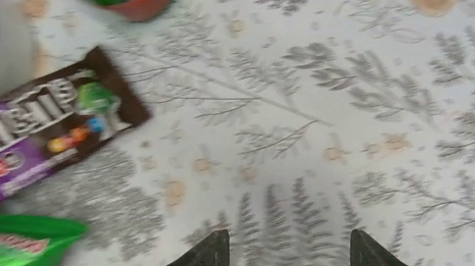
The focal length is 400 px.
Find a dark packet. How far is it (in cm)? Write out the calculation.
Location: (48, 124)
Opposite edges: (15, 89), (58, 169)
Size in the image = √((58 - 15)² + (169 - 89)²) = 91 px
Physical size ≈ 5.7 cm
Depth = focal length · physical size / size in the image = 400 · 5.7 / 91 = 25.1 cm
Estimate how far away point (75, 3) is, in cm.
27.7
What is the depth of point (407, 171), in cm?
26.3
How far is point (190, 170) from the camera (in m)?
0.27
